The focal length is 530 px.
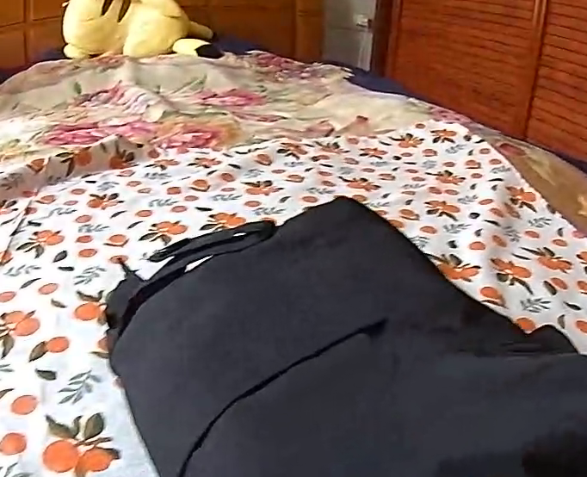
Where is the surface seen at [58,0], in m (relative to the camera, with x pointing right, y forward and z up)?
(-0.745, 1.511, 0.822)

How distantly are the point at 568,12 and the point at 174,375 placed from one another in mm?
1078

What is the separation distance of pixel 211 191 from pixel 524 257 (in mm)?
384

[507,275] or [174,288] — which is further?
[507,275]

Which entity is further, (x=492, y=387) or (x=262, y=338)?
(x=262, y=338)

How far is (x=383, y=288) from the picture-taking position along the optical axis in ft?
0.863

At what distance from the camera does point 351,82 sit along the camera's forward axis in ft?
4.565

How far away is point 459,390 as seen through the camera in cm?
19.8

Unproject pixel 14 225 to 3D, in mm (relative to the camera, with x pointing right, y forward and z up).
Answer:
(-319, 556, 29)

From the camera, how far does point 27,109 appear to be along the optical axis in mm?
1131

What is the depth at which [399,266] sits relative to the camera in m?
0.277

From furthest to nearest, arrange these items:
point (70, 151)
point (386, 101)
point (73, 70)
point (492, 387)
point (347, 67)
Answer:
1. point (347, 67)
2. point (73, 70)
3. point (386, 101)
4. point (70, 151)
5. point (492, 387)

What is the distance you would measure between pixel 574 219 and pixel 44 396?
2.126 feet

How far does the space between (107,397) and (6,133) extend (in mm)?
841

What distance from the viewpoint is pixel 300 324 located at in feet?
0.826

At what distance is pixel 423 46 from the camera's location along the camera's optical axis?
1429 millimetres

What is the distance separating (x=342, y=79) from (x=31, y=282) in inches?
44.91

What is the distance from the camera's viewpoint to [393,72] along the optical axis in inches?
62.39

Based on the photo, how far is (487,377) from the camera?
199 mm

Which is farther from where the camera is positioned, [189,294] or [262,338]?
[189,294]

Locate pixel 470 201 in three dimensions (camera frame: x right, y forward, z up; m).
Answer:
(0.230, 0.675, 0.055)

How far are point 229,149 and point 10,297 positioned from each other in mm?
475

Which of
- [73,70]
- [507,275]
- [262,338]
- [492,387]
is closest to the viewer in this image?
[492,387]
